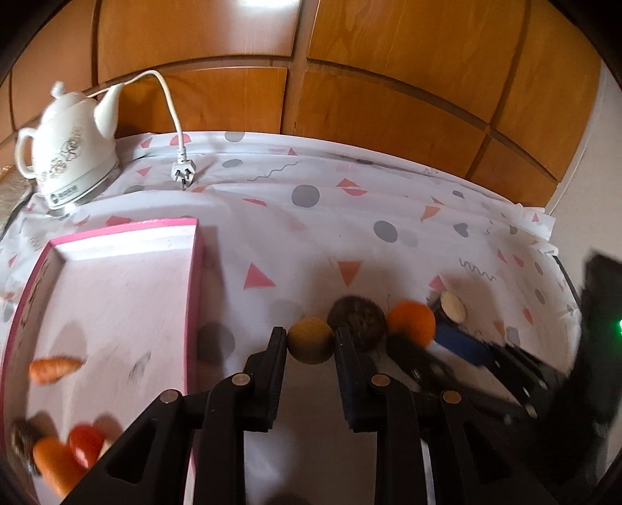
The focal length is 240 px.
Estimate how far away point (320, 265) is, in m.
0.21
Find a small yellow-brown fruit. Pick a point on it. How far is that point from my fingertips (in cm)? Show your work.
Where the fingertips would meet: pixel (308, 332), depth ≈ 13.1 cm
Small yellow-brown fruit: pixel (310, 337), depth ≈ 11.2 cm
Forward = object depth - fingertip depth = 11.2 - 13.1 = -1.9 cm
Right of the fingertips ≈ 0.1 cm
Down from the fingertips ≈ -0.3 cm
Total distance = sqrt(forward^2 + right^2 + down^2) = sqrt((-1.9)^2 + 0.1^2 + (-0.3)^2) = 1.9 cm
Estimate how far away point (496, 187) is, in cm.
40.5
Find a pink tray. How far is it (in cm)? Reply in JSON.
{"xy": [111, 297], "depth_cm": 14.3}
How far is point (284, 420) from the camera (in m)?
0.12
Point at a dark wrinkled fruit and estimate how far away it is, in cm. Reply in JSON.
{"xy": [357, 314], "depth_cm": 15.7}
